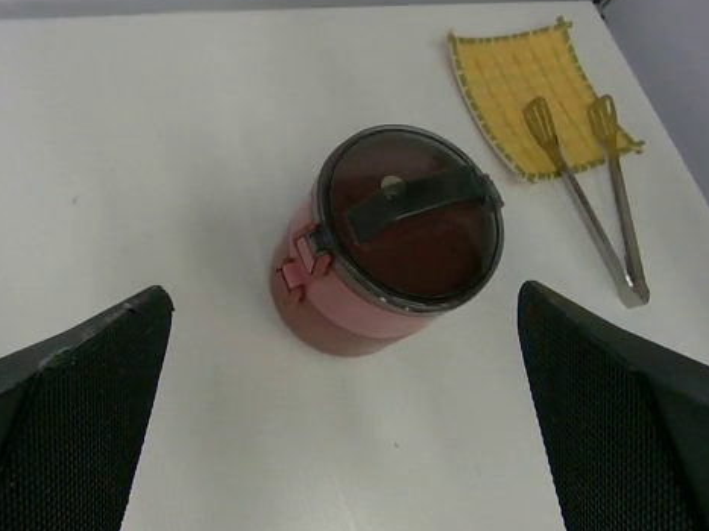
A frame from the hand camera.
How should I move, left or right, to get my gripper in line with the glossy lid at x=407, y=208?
right
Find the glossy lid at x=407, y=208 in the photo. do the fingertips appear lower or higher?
lower
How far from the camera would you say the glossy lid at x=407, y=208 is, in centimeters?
approx. 39.6 cm
